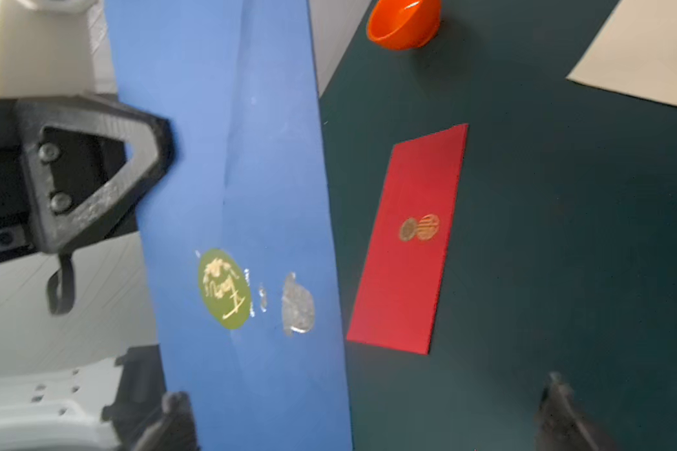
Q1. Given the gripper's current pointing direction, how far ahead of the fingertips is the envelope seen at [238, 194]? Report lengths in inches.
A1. roughly 3.1 inches

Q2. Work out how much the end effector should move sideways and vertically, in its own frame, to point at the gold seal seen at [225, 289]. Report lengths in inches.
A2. 2.1 inches to the left, then 1.2 inches down

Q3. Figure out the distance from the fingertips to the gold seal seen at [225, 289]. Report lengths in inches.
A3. roughly 3.8 inches

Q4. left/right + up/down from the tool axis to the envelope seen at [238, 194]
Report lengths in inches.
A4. 1.8 inches to the left, then 0.3 inches up

